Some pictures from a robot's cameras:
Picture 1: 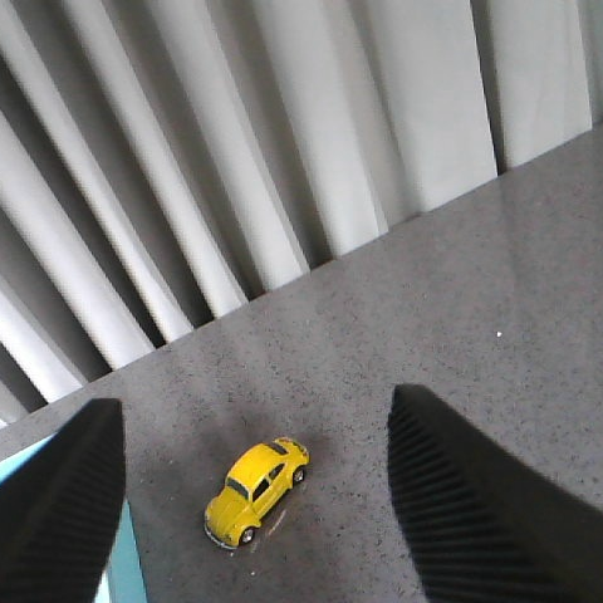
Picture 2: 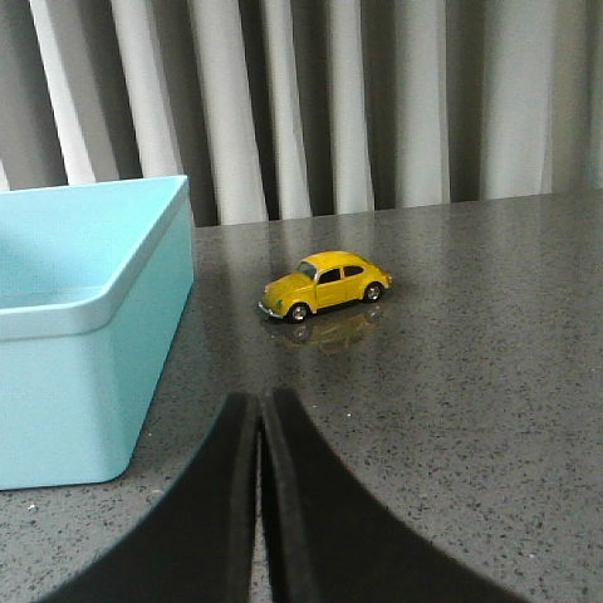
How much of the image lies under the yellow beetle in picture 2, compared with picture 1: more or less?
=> More
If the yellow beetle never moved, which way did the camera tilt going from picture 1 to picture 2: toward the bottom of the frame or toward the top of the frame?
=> Toward the bottom of the frame
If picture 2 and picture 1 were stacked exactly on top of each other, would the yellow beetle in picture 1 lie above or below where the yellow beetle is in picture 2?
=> Below
